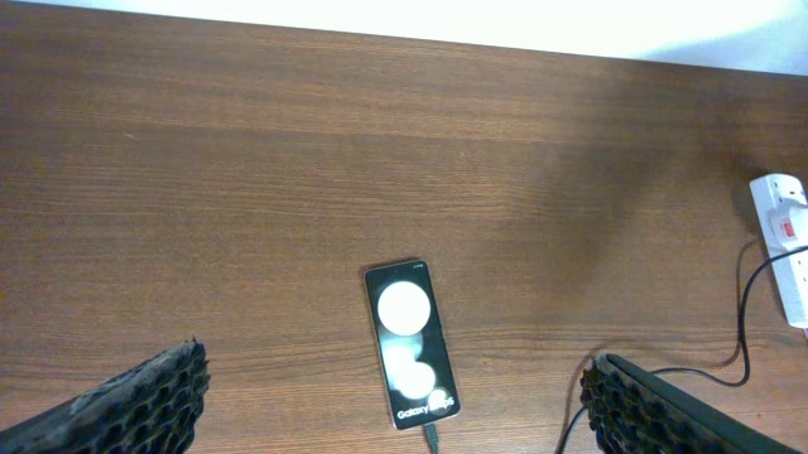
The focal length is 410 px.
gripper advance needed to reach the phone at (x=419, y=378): 0.242 m
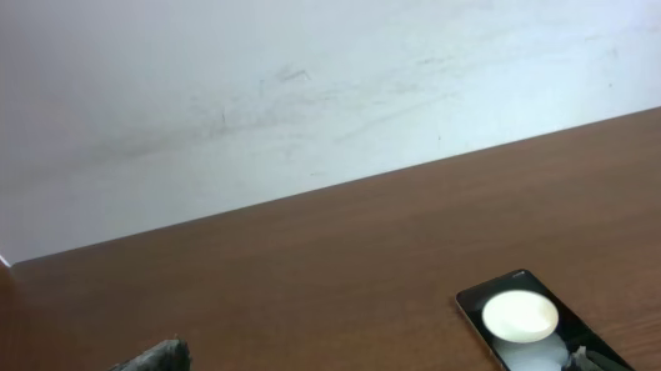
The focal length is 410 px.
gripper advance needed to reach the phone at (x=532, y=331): 0.165 m
